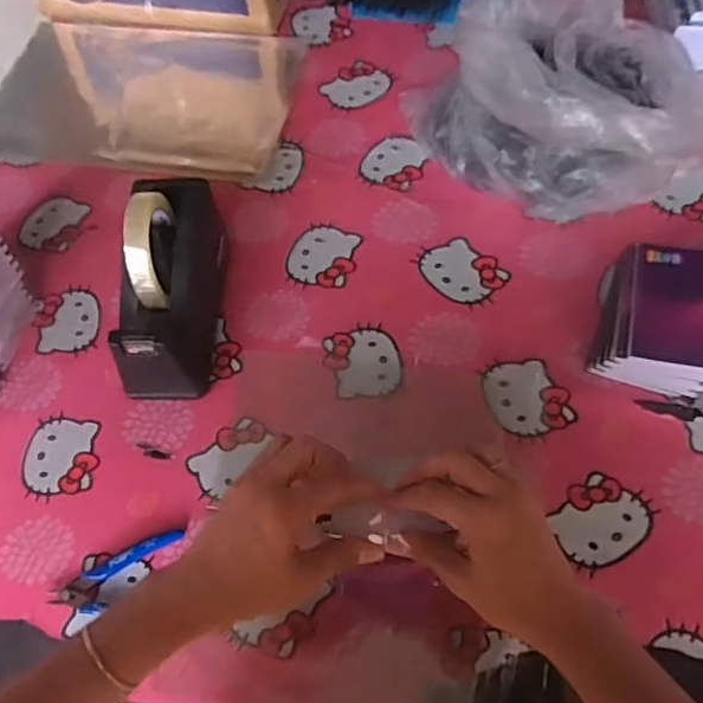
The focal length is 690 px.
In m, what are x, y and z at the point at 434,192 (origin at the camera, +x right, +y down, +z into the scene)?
(0.092, -0.171, 0.799)

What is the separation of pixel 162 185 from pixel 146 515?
31.7 centimetres

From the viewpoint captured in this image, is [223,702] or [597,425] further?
[597,425]

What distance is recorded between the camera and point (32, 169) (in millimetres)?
881

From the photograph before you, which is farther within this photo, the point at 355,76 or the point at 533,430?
the point at 355,76

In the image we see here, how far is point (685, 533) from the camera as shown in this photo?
56.2cm

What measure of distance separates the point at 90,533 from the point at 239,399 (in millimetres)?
184

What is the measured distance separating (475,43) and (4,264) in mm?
506

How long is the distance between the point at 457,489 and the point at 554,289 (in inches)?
14.20

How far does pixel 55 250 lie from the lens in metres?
0.802

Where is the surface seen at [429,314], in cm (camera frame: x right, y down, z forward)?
(7.8, -3.4, 70.8)

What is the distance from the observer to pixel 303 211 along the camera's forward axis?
0.802m

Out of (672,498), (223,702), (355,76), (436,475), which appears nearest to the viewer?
(436,475)

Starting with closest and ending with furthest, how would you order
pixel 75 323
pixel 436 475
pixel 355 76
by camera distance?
pixel 436 475, pixel 75 323, pixel 355 76

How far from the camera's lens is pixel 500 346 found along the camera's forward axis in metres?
0.678

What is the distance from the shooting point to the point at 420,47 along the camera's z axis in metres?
0.952

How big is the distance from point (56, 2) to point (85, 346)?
1.942ft

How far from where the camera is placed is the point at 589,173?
2.445 feet

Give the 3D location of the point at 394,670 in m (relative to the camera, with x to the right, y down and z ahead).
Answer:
(0.037, 0.275, 0.561)

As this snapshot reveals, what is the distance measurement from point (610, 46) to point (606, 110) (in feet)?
0.586

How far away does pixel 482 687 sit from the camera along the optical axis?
0.504m

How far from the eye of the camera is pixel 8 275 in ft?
2.240
